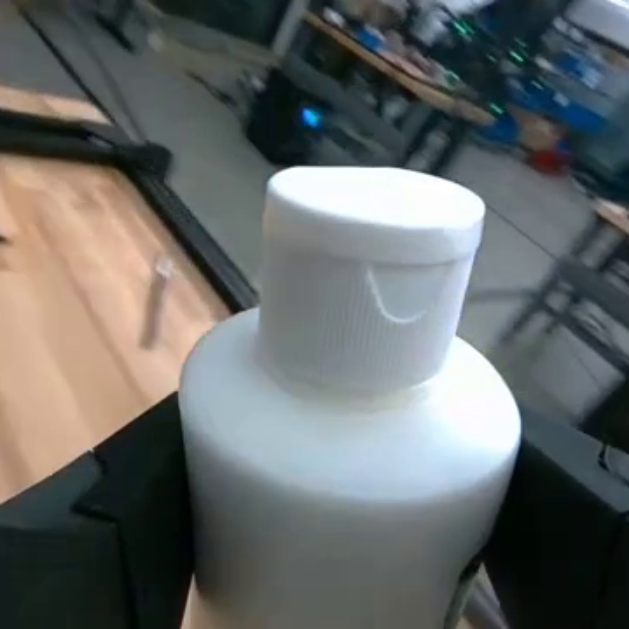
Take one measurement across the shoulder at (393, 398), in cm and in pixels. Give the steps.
Actual span: about 4.8 cm
Endpoints: (179, 398), (512, 398)
Apparent span = 512 - 179 = 333 px
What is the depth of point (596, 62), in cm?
435.2
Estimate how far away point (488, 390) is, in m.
0.080
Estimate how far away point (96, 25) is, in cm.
416.7
